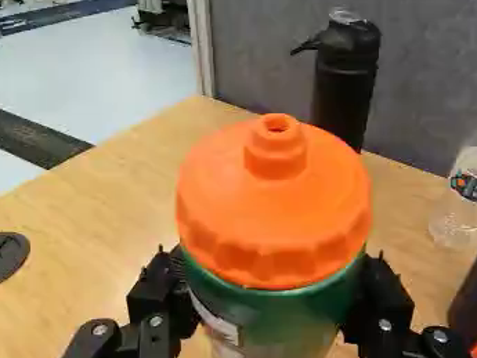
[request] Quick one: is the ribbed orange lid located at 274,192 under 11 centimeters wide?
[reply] Yep.
